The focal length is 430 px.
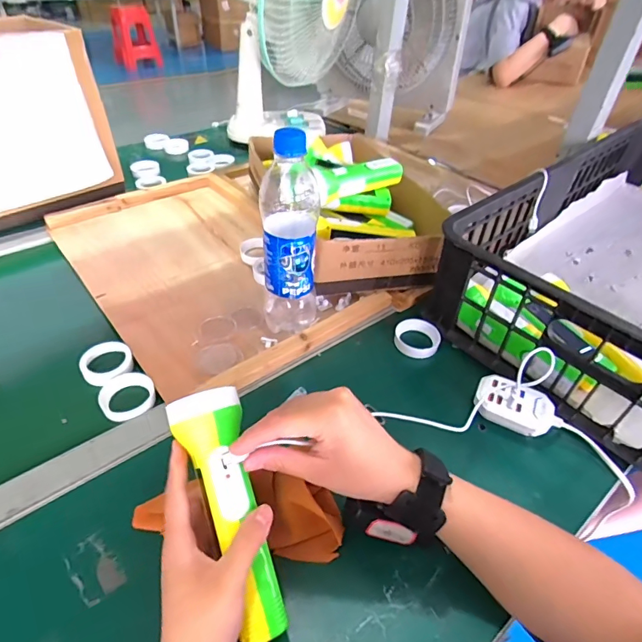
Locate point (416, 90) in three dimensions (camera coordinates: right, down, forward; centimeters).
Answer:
(24.2, -58.2, 109.7)

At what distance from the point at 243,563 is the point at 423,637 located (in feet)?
0.49

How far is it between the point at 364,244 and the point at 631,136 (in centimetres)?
59.0

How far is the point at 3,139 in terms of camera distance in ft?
2.10

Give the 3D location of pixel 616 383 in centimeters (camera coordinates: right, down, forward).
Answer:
(28.1, 6.0, 41.3)

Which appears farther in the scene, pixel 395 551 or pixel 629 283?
pixel 629 283

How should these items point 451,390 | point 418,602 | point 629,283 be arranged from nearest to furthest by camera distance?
point 418,602
point 451,390
point 629,283

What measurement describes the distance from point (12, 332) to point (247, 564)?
0.70 metres

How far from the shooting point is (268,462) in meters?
0.29

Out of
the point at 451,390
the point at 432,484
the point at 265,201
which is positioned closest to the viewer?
the point at 432,484

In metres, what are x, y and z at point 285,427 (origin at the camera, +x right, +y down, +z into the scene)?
(-0.023, 0.069, 0.280)

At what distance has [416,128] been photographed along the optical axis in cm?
111.1

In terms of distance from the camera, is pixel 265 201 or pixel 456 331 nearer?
pixel 265 201

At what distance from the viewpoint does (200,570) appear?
27.4cm

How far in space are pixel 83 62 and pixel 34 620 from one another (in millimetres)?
722

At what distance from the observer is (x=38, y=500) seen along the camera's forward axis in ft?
1.25

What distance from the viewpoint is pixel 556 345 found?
43.9 cm

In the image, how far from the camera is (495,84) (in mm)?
1588

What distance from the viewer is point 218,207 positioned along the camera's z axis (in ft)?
2.53

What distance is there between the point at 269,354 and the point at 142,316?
0.18 meters

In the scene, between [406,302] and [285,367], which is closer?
[285,367]

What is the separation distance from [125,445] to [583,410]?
1.537ft

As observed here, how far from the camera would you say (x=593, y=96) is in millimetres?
669
